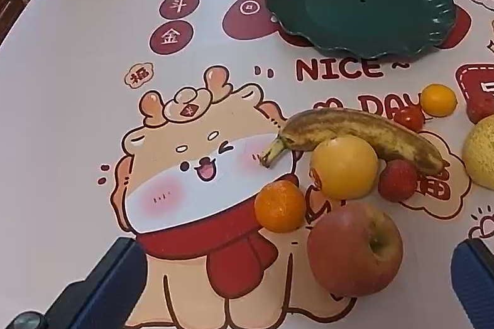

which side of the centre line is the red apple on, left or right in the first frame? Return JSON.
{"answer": "right"}
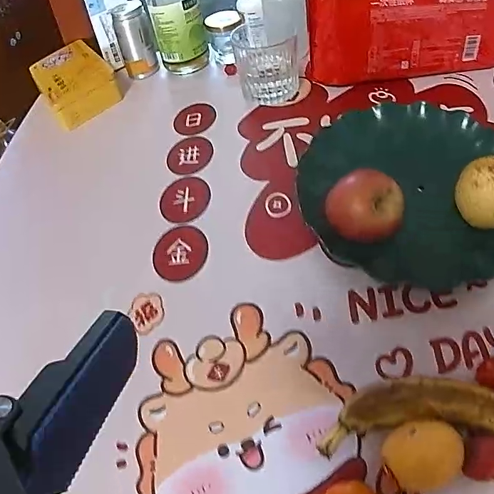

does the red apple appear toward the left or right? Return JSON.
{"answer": "right"}
